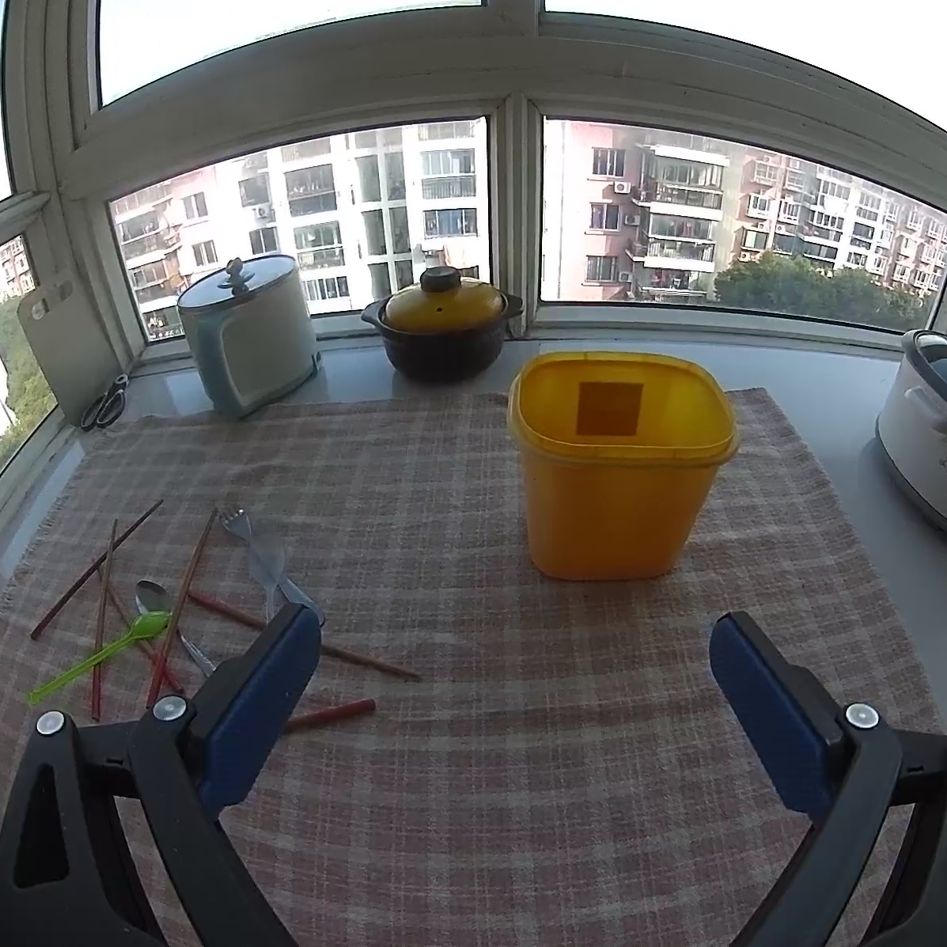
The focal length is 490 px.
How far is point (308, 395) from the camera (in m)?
0.572
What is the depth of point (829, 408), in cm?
55.2
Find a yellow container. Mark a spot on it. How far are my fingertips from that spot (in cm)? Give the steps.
Where the fingertips would meet: at (515, 602), depth ≈ 12.9 cm
Yellow container: at (641, 430), depth ≈ 38.6 cm
Forward = object depth - fingertip depth = 38.6 - 12.9 = 25.7 cm
Right of the fingertips ≈ 10.5 cm
Down from the fingertips ≈ -6.7 cm
Distance = √(forward² + right² + down²) = √(25.7² + 10.5² + (-6.7)²) = 28.6 cm
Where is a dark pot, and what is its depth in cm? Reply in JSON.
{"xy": [465, 352], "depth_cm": 55.4}
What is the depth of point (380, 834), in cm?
22.4
